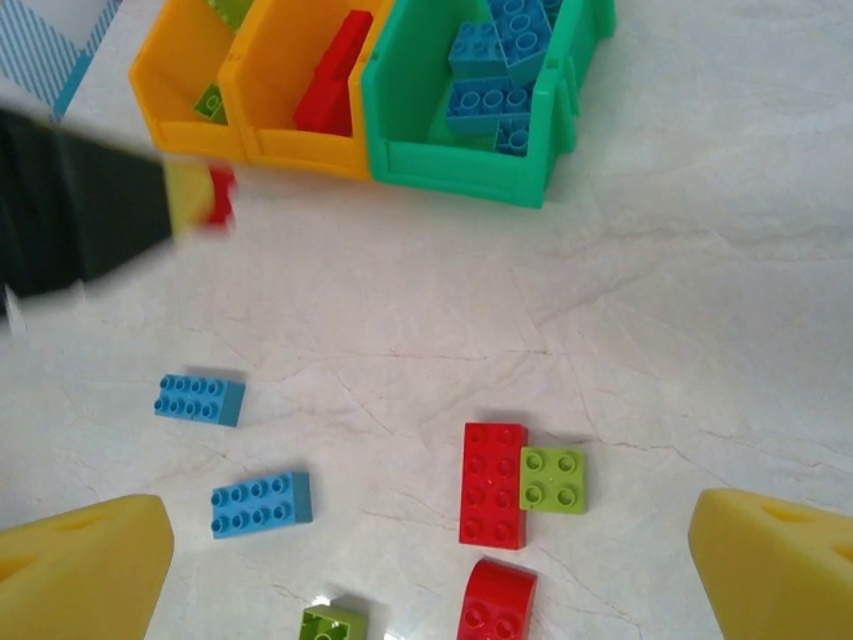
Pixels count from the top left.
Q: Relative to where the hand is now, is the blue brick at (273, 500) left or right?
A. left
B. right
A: A
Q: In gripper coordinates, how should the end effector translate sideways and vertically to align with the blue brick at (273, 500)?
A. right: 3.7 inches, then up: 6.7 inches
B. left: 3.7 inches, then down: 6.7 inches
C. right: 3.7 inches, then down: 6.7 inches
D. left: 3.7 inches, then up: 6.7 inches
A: B
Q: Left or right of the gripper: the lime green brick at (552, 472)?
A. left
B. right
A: B
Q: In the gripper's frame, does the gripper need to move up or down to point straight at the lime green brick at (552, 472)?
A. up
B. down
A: B
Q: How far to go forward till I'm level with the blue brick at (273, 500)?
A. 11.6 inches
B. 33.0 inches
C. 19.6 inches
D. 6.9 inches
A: D
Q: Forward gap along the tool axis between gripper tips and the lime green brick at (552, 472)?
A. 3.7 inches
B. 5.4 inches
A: B
